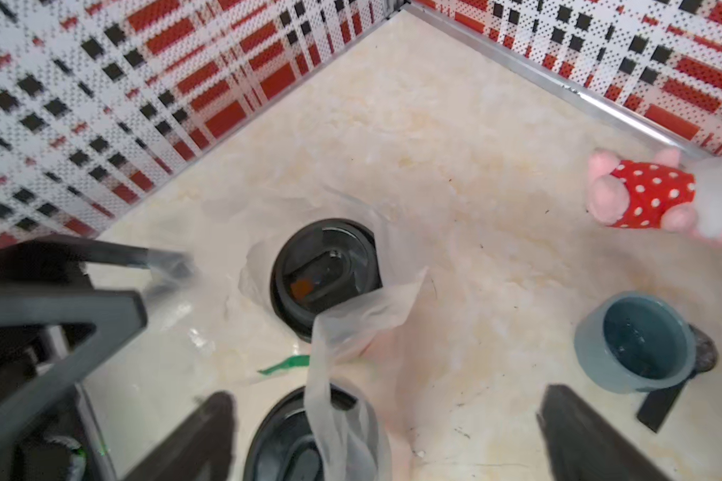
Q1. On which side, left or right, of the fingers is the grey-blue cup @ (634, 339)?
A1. Right

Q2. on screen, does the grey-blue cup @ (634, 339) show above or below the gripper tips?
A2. Above

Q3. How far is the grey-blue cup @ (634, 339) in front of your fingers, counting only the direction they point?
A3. Around 0.213 m

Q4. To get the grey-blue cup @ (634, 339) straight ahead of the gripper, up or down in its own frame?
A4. Down

